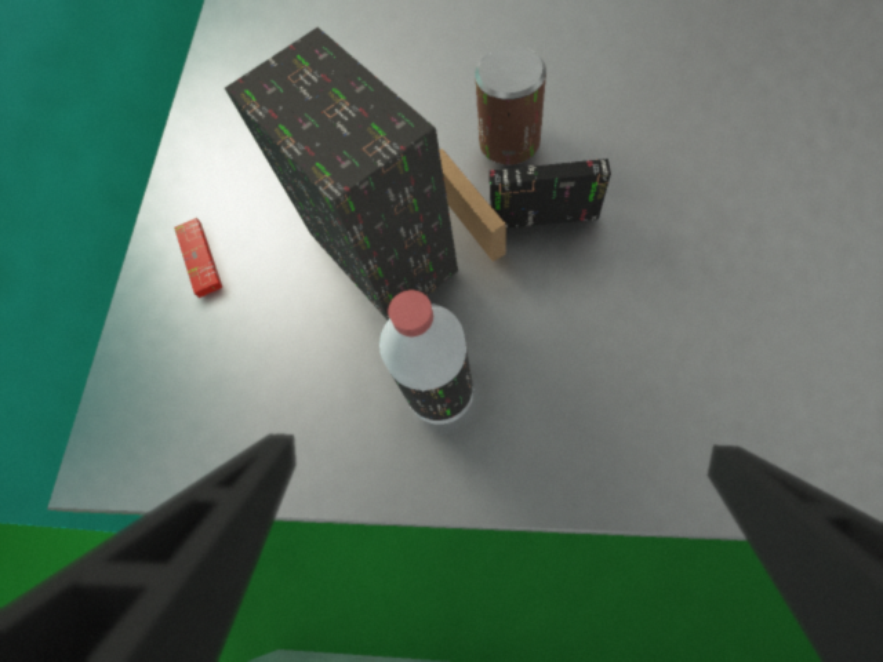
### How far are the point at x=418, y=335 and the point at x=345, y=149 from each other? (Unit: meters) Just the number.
0.151

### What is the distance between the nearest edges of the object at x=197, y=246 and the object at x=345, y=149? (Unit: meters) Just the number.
0.116

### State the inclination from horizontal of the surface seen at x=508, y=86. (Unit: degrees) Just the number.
2

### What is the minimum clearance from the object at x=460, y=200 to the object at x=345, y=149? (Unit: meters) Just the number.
0.037

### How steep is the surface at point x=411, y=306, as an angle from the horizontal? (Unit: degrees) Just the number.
0

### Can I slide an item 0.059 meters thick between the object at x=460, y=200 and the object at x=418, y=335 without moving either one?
Yes

